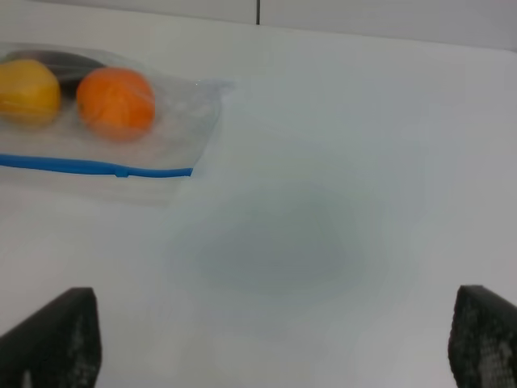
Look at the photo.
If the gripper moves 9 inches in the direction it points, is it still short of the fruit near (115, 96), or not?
yes

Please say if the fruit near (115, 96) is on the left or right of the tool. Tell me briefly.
In the photo, the fruit near (115, 96) is found to the left of the gripper.

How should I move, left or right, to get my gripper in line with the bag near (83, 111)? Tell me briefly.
To reach the bag near (83, 111), the hand has to go left.

